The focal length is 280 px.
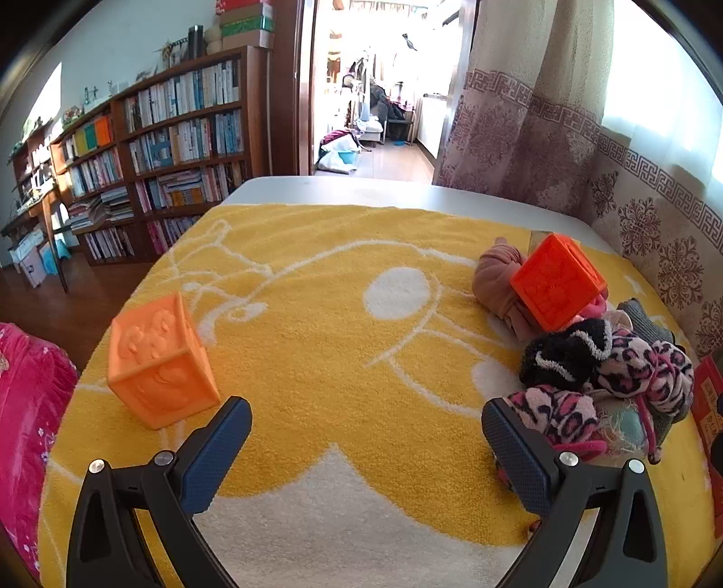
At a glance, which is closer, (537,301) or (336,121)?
(537,301)

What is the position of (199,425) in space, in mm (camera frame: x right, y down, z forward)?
(-99, 64, 137)

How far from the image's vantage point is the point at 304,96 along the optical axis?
3.424 ft

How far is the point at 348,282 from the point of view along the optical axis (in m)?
0.24

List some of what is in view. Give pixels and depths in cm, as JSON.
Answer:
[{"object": "red-orange cube", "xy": [558, 281], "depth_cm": 15.6}, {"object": "light orange cube", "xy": [159, 359], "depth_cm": 11.2}, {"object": "white table", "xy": [361, 192], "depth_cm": 41.5}, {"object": "bookshelf", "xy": [171, 149], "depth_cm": 91.6}]

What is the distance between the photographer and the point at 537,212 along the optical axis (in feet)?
1.53

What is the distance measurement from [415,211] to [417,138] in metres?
4.24

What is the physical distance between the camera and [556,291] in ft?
0.52

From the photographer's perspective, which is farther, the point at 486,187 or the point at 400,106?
the point at 400,106

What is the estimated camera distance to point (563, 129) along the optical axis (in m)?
0.36

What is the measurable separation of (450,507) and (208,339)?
0.19 meters

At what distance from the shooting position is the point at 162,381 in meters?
0.12

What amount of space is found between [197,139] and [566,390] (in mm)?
1486

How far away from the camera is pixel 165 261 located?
0.811 ft

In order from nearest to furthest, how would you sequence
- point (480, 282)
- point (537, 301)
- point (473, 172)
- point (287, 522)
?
1. point (287, 522)
2. point (537, 301)
3. point (480, 282)
4. point (473, 172)

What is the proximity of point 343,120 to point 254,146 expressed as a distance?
274.6 centimetres

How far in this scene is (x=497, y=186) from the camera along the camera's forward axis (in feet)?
1.71

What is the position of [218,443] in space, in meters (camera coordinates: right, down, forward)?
(-0.051, 0.043, 0.080)
